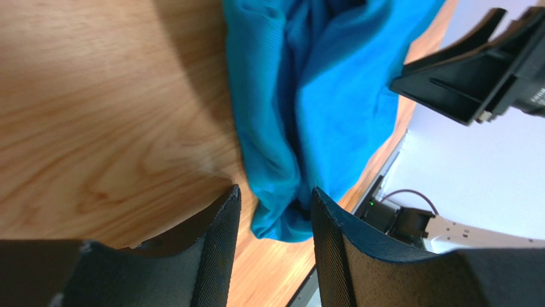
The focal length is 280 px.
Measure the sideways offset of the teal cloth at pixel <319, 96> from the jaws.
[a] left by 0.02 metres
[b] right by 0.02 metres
[b] right by 0.02 metres
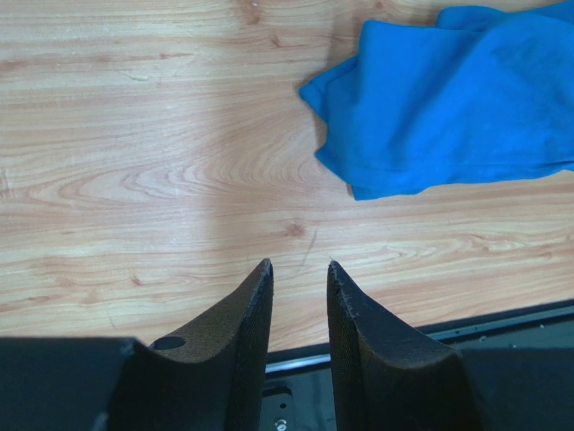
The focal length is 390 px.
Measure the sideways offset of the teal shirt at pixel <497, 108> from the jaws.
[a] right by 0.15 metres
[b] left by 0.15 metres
[a] right by 0.15 metres
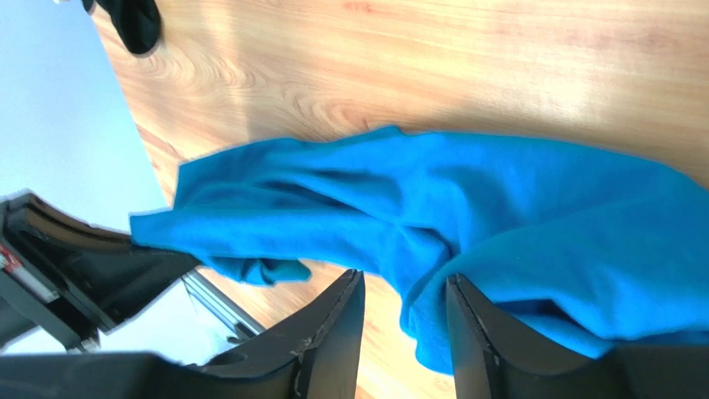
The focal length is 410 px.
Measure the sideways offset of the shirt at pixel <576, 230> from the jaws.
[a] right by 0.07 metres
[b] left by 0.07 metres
[a] right by 0.07 metres
